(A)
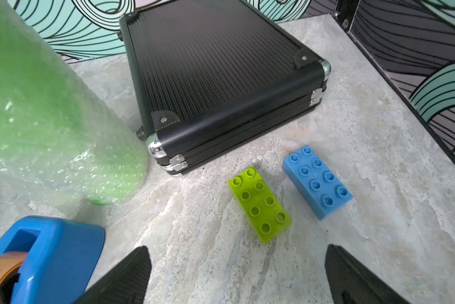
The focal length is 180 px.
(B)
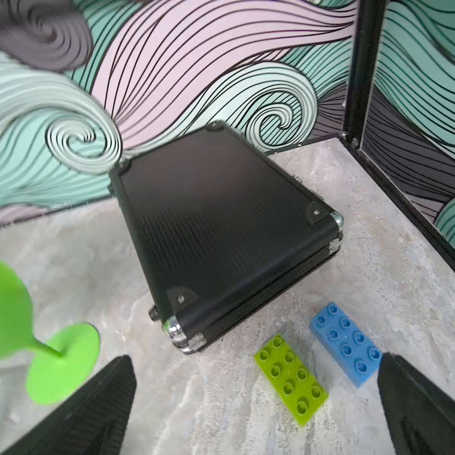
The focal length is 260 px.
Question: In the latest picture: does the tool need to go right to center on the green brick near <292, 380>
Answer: Yes.

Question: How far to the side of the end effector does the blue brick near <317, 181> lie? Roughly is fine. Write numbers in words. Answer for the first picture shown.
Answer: Right eight centimetres.

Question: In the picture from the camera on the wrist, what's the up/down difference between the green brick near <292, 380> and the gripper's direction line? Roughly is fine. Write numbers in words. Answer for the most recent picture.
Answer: Down twelve centimetres.

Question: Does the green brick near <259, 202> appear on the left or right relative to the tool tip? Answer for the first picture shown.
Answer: Right.

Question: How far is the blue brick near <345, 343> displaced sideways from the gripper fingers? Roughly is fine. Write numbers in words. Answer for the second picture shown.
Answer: Right nine centimetres.

